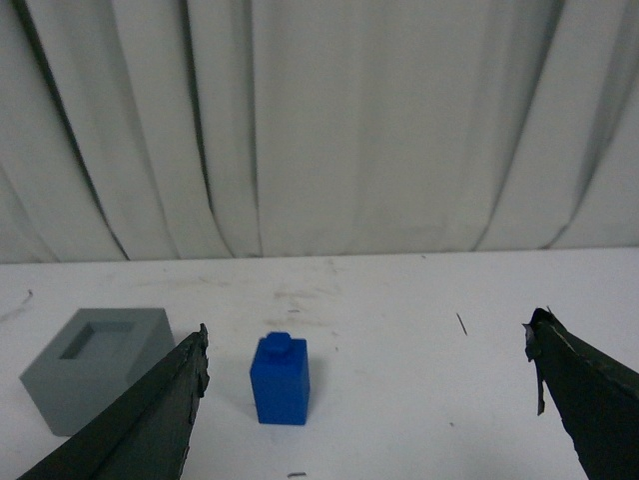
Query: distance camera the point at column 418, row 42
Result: about 44.1 centimeters
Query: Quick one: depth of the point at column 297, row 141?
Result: about 50.5 centimeters
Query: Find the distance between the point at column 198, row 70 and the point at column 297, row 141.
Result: about 14.0 centimeters
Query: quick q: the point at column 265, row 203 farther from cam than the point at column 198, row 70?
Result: yes
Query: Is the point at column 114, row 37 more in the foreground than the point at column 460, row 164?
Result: yes
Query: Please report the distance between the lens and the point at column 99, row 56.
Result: about 44.7 centimeters
